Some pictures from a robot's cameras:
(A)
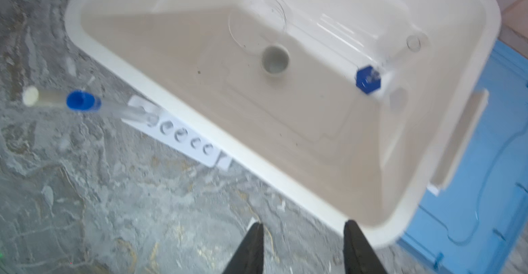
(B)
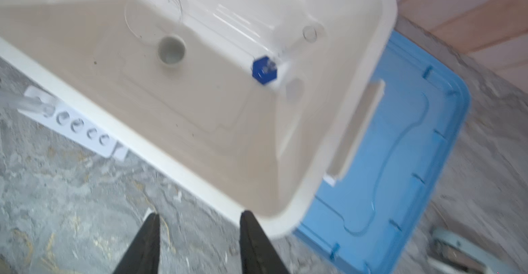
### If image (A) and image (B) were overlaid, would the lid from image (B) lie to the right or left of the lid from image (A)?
Left.

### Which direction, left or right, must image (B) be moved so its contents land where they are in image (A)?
Right.

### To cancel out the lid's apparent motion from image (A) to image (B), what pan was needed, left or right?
Left.

